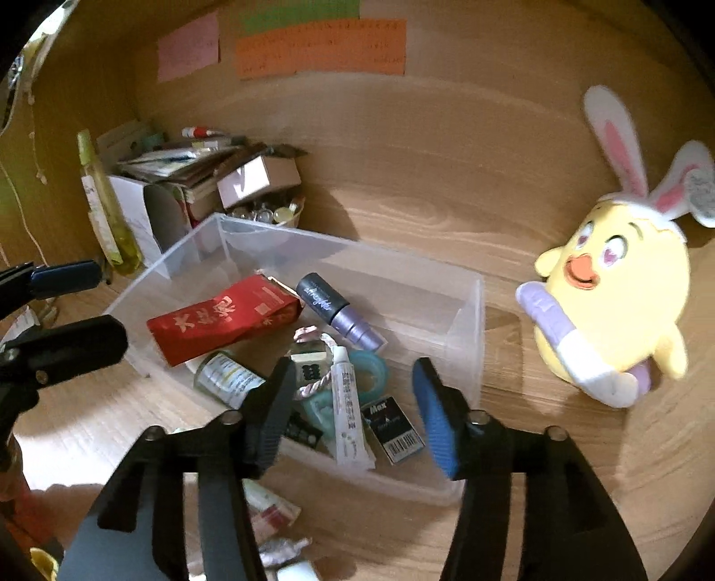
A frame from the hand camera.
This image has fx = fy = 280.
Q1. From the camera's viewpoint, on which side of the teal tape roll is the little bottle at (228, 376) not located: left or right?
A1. Right

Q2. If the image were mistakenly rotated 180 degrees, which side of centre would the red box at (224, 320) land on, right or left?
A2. Right

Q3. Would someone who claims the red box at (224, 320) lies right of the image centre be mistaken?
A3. Yes

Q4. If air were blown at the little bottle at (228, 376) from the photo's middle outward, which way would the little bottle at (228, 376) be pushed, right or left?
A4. Left

